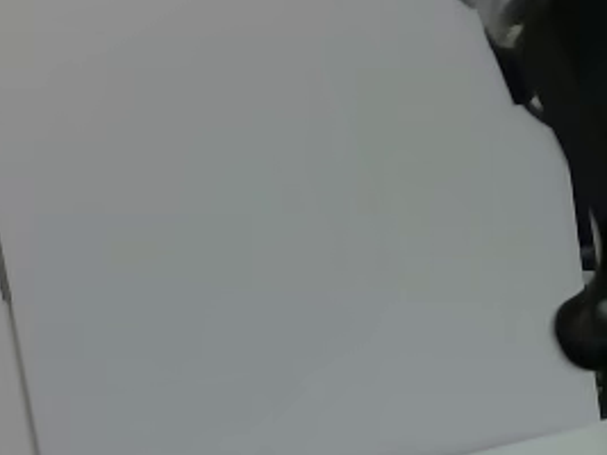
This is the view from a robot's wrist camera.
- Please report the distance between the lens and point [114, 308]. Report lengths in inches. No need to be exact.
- The depth is 35 inches.
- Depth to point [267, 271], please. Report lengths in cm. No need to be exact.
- Somewhere near 91 centimetres.
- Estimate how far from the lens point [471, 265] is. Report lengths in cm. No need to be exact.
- It's about 96 centimetres away.
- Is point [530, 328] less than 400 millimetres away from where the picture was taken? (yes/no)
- No
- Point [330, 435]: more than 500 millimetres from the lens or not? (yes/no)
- Yes
